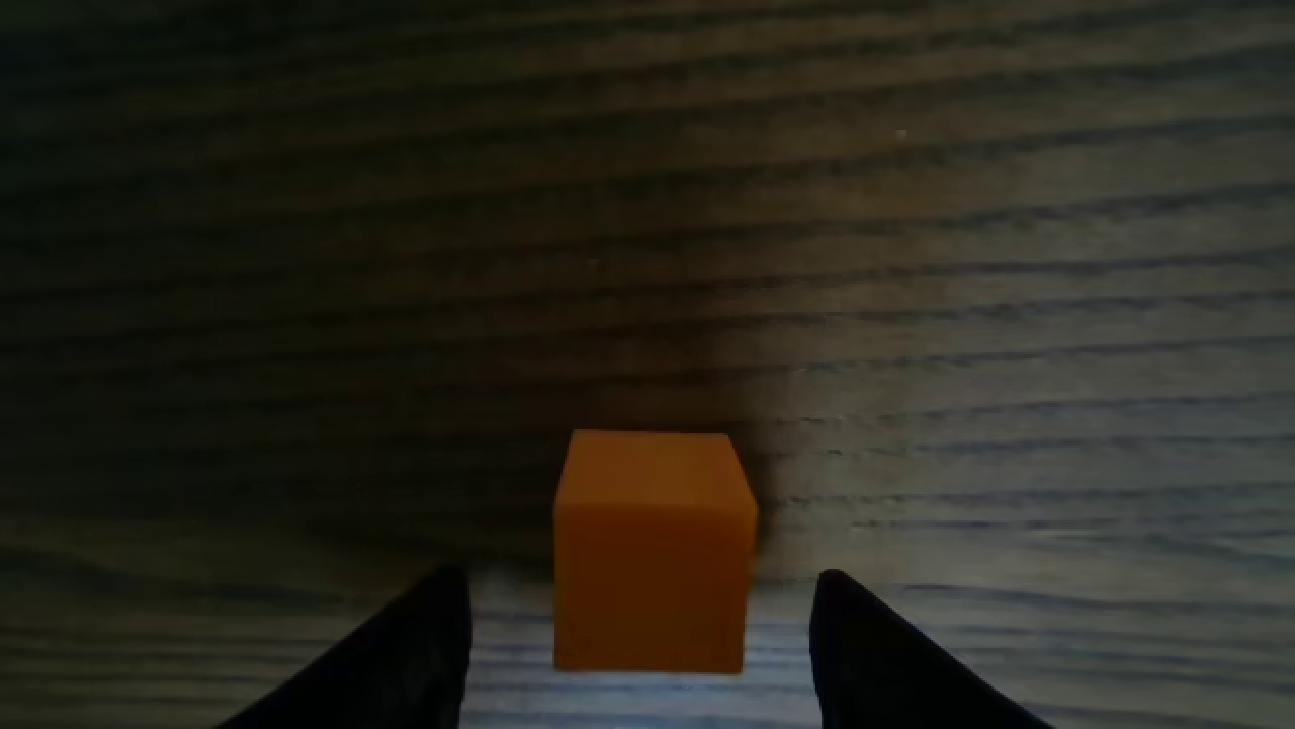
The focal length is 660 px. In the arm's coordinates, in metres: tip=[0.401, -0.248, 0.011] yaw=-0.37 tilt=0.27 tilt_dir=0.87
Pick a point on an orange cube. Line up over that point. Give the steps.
Orange cube: at (656, 551)
Going straight down, the gripper lands at: (634, 609)
Gap right in the image ≈ 0.003 m
Gap up in the image ≈ 0.014 m
Image right, in the arm's axes = (cos(yaw), sin(yaw)) = (cos(-0.37), sin(-0.37)) = (0.932, -0.362)
Image up, in the arm's axes = (-sin(yaw), cos(yaw)) = (0.362, 0.932)
Move = gap right * image right + gap up * image up = 0.003 * (0.932, -0.362) + 0.014 * (0.362, 0.932) = (0.008, 0.012) m
Target = tip + move = (0.401, -0.248) + (0.008, 0.012) = (0.409, -0.236) m
Length of the move = sqrt(0.008^2 + 0.012^2) = 0.014 m
Already lined up (within 0.02 m)? 0.014 < 0.02, so yes
